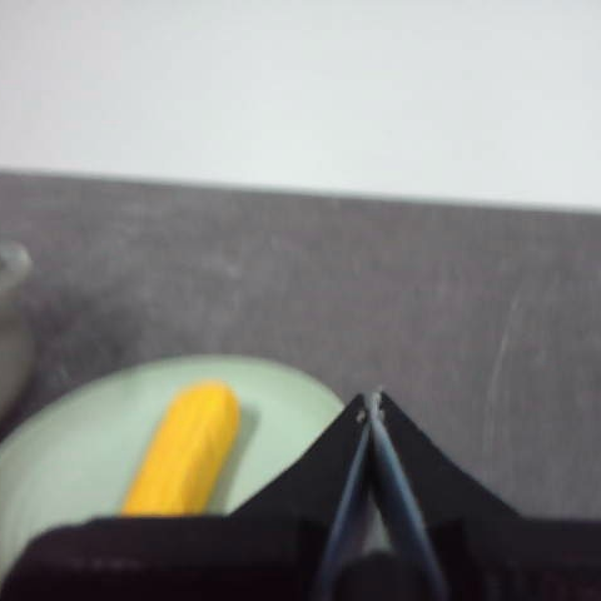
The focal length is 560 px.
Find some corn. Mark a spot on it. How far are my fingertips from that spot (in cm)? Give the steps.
Where the fingertips would meet: at (371, 407), depth ≈ 13.4 cm
Corn: at (187, 447), depth ≈ 30.0 cm
Ahead = object depth - fingertip depth = 30.0 - 13.4 = 16.6 cm
Right of the fingertips ≈ -9.8 cm
Down from the fingertips ≈ 5.3 cm
Distance = √(ahead² + right² + down²) = √(16.6² + (-9.8)² + 5.3²) = 20.0 cm
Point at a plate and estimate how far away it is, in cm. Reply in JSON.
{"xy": [73, 463], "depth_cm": 33.3}
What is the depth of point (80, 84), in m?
0.780
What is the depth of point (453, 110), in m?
0.732
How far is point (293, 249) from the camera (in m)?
0.626
